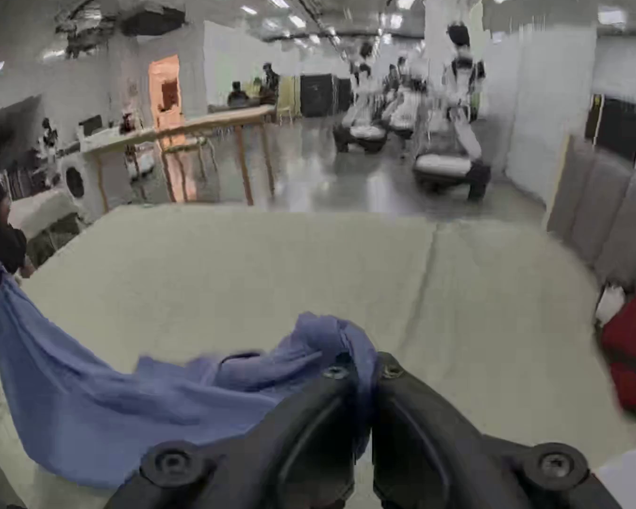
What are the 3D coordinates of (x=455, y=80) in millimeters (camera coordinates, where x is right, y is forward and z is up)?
(1024, 1600, 1369)

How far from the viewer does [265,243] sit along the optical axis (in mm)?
784

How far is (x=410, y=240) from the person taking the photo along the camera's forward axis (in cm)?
75.1

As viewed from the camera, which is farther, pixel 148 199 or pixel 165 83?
pixel 165 83

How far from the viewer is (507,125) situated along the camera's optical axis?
224.6 cm

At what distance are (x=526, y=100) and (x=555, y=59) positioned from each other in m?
0.60

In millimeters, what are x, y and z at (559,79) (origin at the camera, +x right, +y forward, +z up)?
(2055, 1320, 1575)

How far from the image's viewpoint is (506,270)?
593 millimetres

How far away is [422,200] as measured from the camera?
6.937 feet

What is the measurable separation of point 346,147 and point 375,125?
630 millimetres

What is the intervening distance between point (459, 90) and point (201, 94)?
6346mm

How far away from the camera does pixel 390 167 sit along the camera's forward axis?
9.700 ft

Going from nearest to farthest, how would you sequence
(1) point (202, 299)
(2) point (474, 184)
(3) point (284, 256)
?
(1) point (202, 299), (3) point (284, 256), (2) point (474, 184)

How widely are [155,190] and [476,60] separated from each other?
3.54m

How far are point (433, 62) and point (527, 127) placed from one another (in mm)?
3284

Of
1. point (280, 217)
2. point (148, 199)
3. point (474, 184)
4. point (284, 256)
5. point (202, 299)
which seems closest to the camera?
point (202, 299)

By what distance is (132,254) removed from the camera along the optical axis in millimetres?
771

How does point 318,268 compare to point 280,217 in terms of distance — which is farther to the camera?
point 280,217

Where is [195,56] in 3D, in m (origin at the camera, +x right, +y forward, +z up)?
(-3.271, 5.052, 4.747)

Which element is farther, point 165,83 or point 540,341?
point 165,83

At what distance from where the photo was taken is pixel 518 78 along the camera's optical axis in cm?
185.6

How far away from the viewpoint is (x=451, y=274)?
0.60m

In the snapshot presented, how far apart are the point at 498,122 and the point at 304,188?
2439 mm
